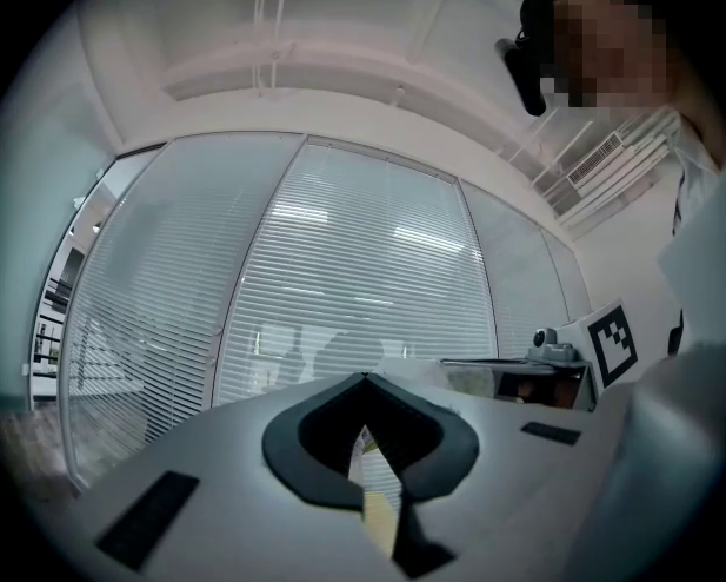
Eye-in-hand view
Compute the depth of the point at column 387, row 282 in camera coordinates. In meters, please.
Roughly 0.660 m from the viewpoint.
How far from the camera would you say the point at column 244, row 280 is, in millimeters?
Its depth is about 538 mm.
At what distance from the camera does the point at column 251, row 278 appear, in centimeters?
Maybe 54.8 cm.
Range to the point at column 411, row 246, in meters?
Depth: 0.746 m.
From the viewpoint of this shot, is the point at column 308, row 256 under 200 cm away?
Yes.
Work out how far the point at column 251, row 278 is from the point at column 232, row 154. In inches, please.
Just about 32.2 in.
